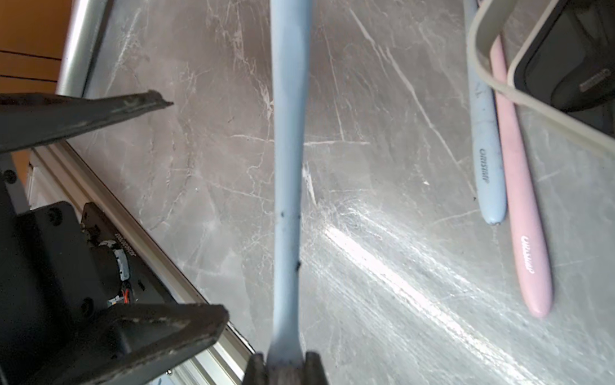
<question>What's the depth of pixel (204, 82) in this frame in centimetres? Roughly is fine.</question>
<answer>36 centimetres</answer>
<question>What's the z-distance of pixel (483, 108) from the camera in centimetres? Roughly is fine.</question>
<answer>22 centimetres</answer>
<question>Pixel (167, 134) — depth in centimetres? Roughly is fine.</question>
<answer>40 centimetres</answer>
